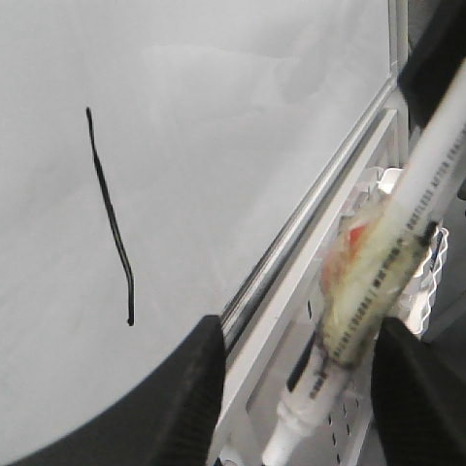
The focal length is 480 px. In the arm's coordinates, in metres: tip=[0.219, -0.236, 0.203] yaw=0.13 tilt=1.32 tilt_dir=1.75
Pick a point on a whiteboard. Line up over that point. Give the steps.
Whiteboard: pixel (223, 102)
Where the gripper would land: (313, 402)
Error right in the image ≈ -0.042 m
Error up in the image ≈ 0.179 m
Image right, in the arm's axes = (cos(yaw), sin(yaw)) = (cos(0.13), sin(0.13)) = (0.992, 0.130)
Image up, in the arm's axes = (-sin(yaw), cos(yaw)) = (-0.130, 0.992)
Move = error right · image right + error up · image up = -0.042 · (0.992, 0.130) + 0.179 · (-0.130, 0.992) = (-0.065, 0.172) m
Target = tip + move = (0.219, -0.236) + (-0.065, 0.172) = (0.154, -0.064) m
Length of the move = √((-0.065)² + 0.172²) = 0.184 m
Lined up before the move (within 0.02 m)? 0.184 ≥ 0.02, so no
